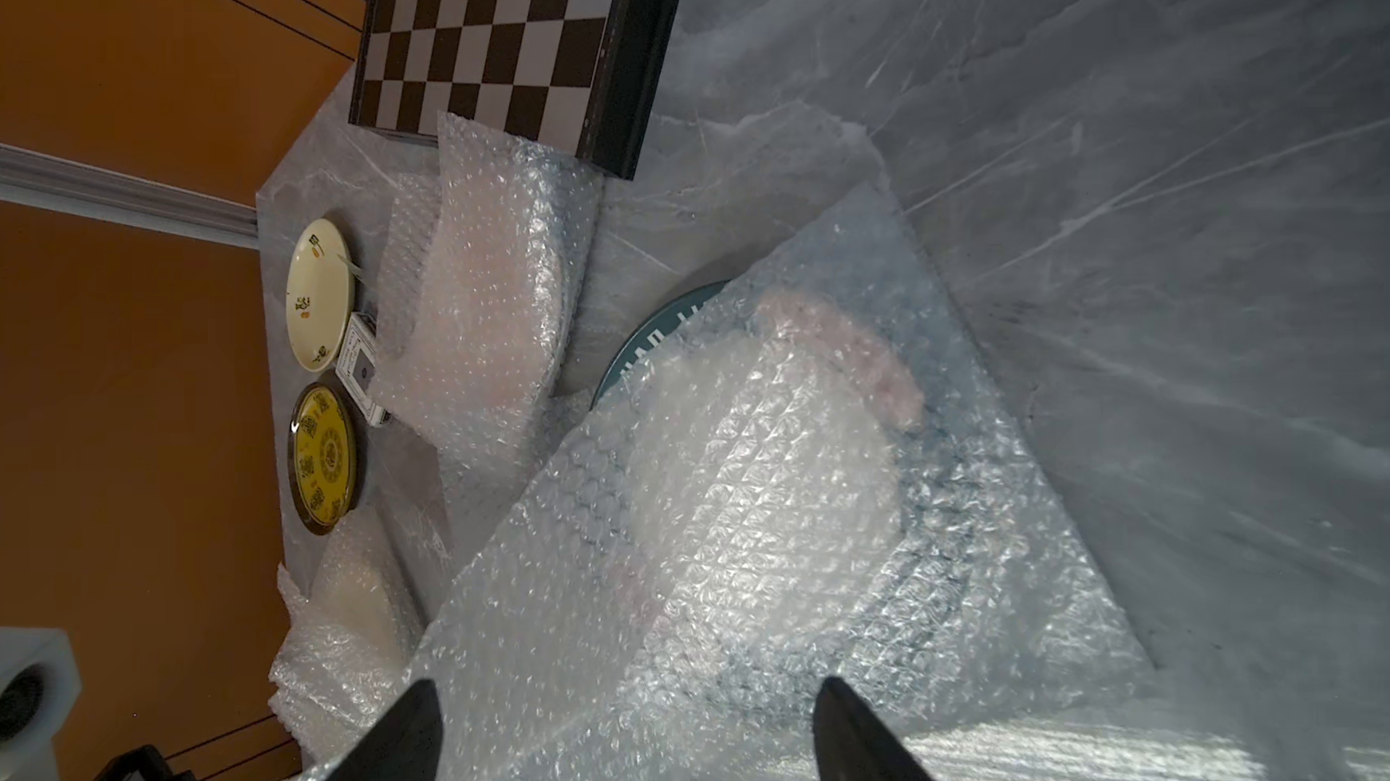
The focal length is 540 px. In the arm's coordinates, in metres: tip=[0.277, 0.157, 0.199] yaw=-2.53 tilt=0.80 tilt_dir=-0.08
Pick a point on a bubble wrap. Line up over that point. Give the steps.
Bubble wrap: pixel (491, 272)
Going straight down, the gripper lands at: (873, 545)
Offset right in the image ≈ -0.226 m
Offset up in the image ≈ 0.133 m
Image right, in the arm's axes = (cos(yaw), sin(yaw)) = (cos(-2.53), sin(-2.53)) = (-0.819, -0.574)
Image up, in the arm's axes = (-sin(yaw), cos(yaw)) = (0.574, -0.819)
Move = offset right × image right + offset up × image up = -0.226 × (-0.819, -0.574) + 0.133 × (0.574, -0.819) = (0.261, 0.021) m
New position = tip + move = (0.277, 0.157) + (0.261, 0.021) = (0.538, 0.178) m
Length of the move = √(0.261² + 0.021²) = 0.262 m
Lined up to begin with (within 0.02 m)? 0.262 ≥ 0.02, so no
